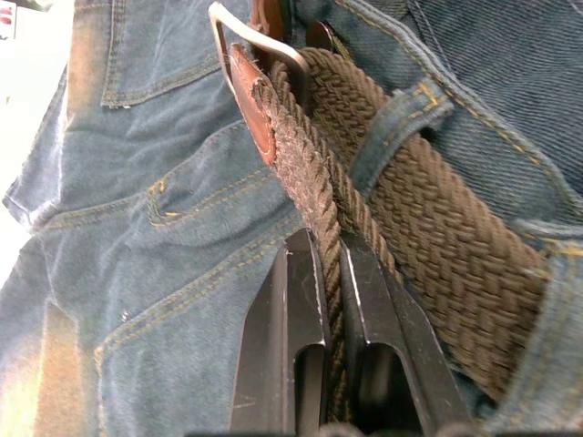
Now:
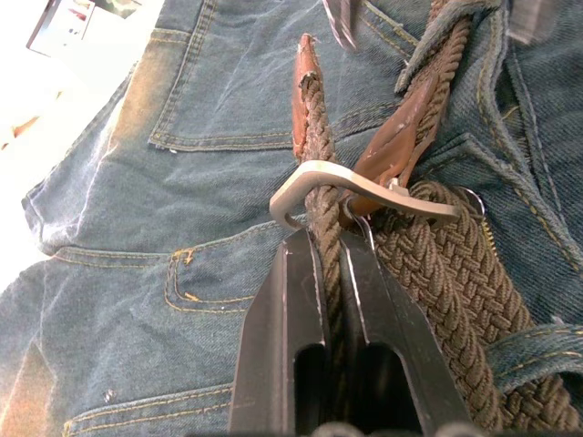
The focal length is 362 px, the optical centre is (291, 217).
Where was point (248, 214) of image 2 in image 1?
[203, 132]
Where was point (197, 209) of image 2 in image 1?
[160, 146]
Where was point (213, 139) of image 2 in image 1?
[159, 84]
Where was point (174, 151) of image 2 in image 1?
[128, 106]
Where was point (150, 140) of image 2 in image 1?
[103, 103]
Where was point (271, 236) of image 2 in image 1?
[224, 140]
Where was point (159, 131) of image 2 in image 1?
[109, 93]
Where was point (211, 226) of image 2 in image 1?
[175, 154]
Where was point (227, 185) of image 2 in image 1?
[180, 116]
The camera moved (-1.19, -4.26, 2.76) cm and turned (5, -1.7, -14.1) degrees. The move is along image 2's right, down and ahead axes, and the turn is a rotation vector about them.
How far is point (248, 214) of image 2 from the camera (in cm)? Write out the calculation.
In image 1: (203, 132)
Lens distortion: small
Corrected for the turn = (203, 132) rotated by (-5, 1.7, 14.1) degrees = (235, 148)
Disparity in y = 148 - 214 = -66 px
Pixels from centre = 148 - 217 = -69 px
Depth = (focal length · move down - pixels from centre · move ahead) / disparity = (362 · (-4.26) - (-69) · 2.76) / (-66) = (-1542.12 - (-190.44)) / (-66) = -1351.68 / (-66) = 20.5 cm
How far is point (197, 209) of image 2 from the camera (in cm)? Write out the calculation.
In image 1: (160, 146)
Lens distortion: small
Corrected for the turn = (160, 146) rotated by (-5, 1.7, 14.1) degrees = (191, 151)
Disparity in y = 151 - 209 = -58 px
Pixels from centre = 151 - 217 = -66 px
Depth = (focal length · move down - pixels from centre · move ahead) / disparity = (362 · (-4.26) - (-66) · 2.76) / (-58) = (-1542.12 - (-182.16)) / (-58) = -1359.96 / (-58) = 23.4 cm
